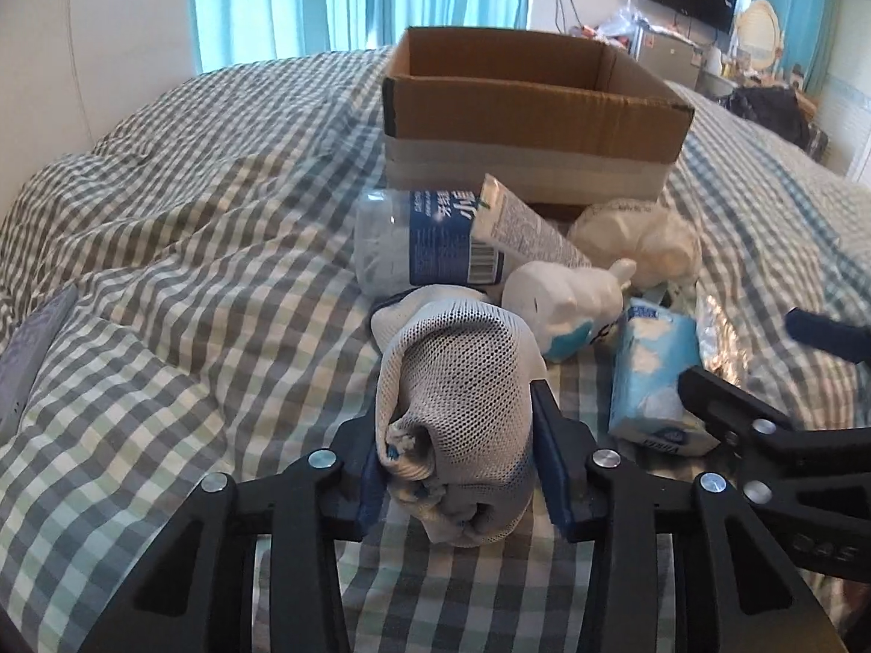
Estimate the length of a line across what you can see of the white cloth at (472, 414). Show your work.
Physical size ≈ 4.0 cm
Edges: (375, 419), (531, 412)
Size in pixels = sqrt((531 - 375)^2 + (419 - 412)^2) = 156 px
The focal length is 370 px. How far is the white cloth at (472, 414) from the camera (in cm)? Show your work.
Depth = focal length * physical size / size in pixels = 370 * 4.0 / 156 = 9.5 cm
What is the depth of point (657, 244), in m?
0.20
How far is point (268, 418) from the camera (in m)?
0.15
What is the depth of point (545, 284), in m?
0.16
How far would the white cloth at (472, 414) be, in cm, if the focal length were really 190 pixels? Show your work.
Depth = focal length * physical size / size in pixels = 190 * 4.0 / 156 = 4.9 cm
